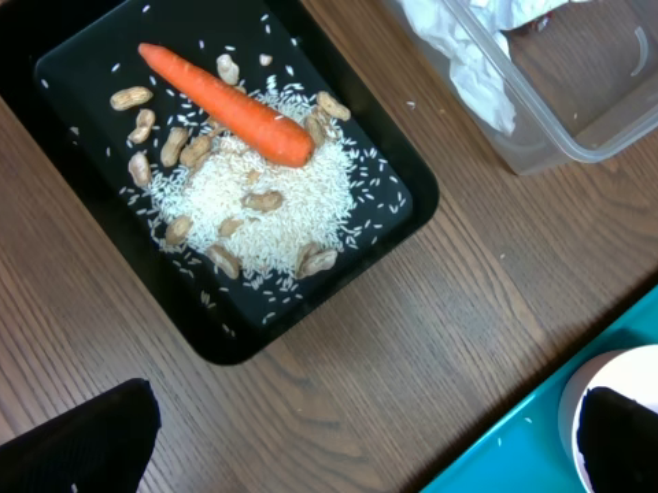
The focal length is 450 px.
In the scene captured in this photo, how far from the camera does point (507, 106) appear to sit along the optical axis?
292mm

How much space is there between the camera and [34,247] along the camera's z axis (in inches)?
12.87

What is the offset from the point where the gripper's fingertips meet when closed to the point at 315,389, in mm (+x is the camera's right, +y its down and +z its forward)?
(-16, 67, 222)

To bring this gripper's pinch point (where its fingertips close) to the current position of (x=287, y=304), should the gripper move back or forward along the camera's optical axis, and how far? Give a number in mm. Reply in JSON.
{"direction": "forward", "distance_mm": 223}

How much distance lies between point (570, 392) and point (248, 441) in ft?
0.739

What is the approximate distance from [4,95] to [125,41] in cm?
8.4

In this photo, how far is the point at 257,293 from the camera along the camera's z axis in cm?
31.8

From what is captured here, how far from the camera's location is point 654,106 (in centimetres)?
23.3

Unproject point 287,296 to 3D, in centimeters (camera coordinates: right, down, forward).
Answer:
(-2.8, 3.5, 31.7)

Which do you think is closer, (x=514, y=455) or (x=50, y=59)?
(x=514, y=455)

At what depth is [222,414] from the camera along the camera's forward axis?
31.8 cm

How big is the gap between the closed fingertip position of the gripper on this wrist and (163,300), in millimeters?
221

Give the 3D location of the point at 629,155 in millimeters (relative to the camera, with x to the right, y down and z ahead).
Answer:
(230, -70, 319)

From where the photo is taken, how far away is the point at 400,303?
12.54 inches

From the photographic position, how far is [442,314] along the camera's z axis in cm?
31.7

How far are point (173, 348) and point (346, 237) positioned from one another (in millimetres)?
143

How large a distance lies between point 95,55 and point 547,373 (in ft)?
1.307

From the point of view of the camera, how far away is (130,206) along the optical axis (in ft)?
1.058

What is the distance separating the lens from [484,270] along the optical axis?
31.8 cm

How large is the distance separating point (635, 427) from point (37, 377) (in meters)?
0.360

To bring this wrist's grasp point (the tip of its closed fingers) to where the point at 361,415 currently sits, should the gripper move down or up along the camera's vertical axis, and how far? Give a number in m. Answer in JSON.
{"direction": "down", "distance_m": 0.086}

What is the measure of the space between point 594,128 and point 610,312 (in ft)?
0.458

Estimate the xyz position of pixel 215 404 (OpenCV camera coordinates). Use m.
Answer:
(-0.078, 0.111, 0.318)
